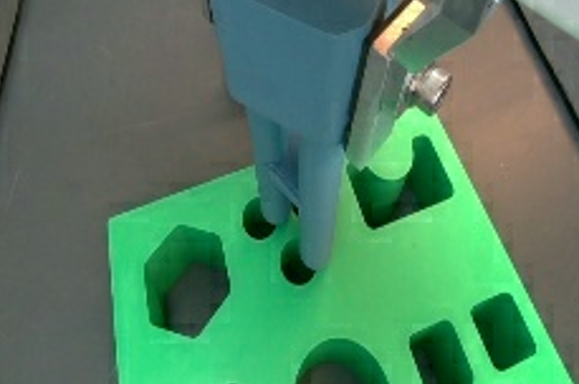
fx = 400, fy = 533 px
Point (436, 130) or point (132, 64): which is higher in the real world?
point (436, 130)
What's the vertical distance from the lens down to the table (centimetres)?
27.6
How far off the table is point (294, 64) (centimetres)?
18.3
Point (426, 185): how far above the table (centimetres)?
2.2
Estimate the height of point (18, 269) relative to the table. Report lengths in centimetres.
0.0
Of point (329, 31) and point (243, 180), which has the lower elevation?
point (243, 180)
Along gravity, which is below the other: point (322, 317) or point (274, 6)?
point (322, 317)
